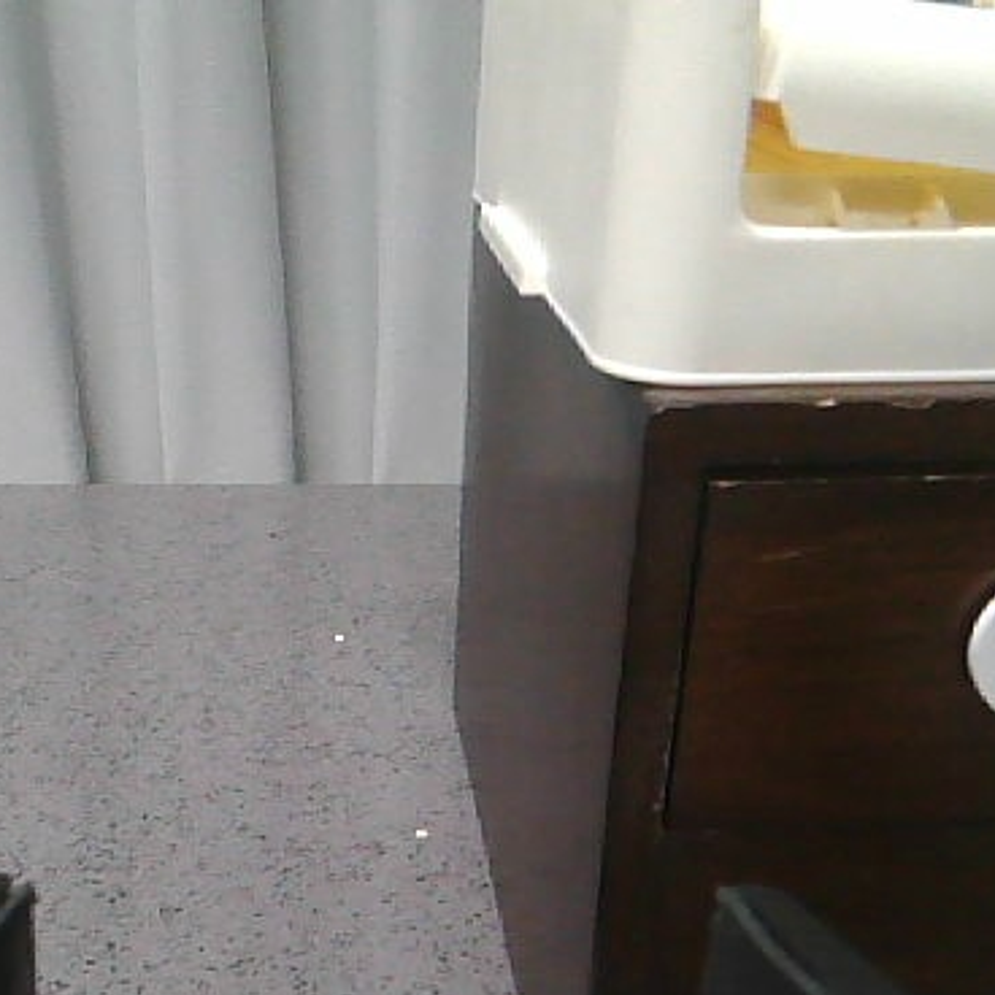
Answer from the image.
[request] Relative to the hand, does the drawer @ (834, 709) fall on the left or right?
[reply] Right
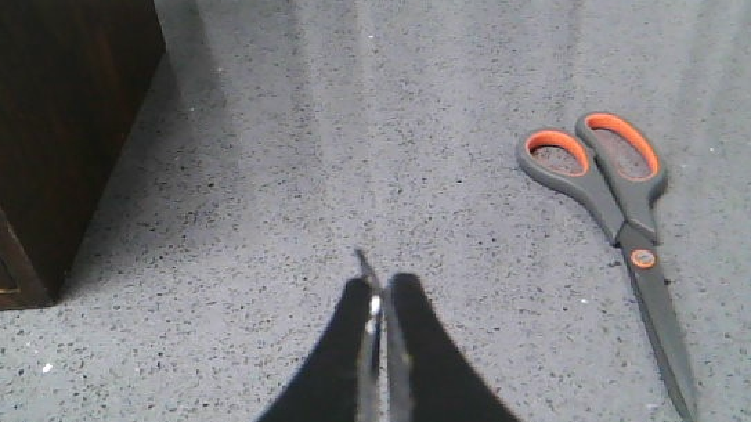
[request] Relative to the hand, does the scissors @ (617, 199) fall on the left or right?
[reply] Right
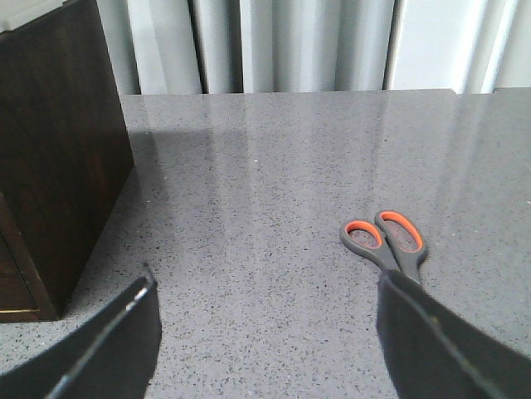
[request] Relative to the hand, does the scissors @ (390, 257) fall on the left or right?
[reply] Right
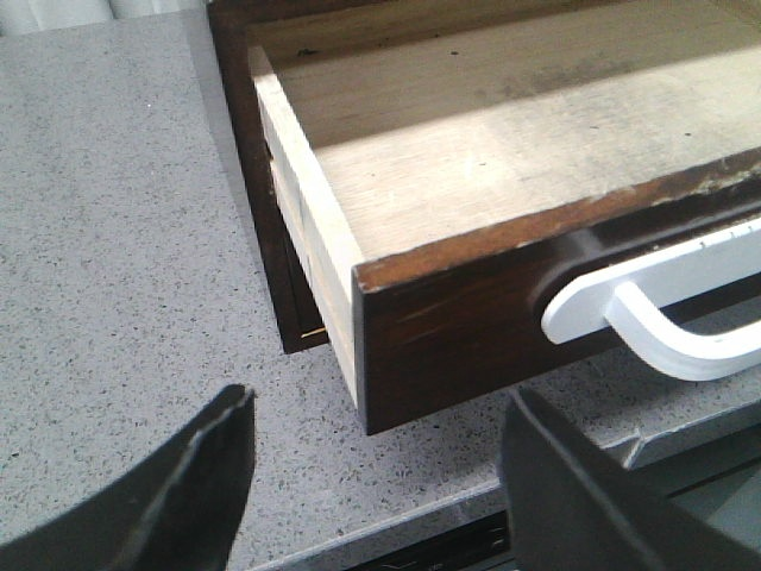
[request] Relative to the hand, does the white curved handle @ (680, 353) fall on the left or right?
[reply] Right
